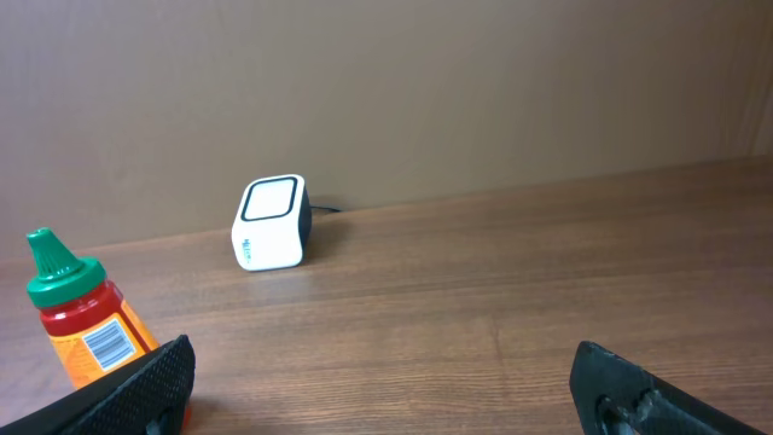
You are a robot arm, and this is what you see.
- the bottle approach depth from the gripper tips: 0.054 m.
- the bottle left/right of gripper: Left.
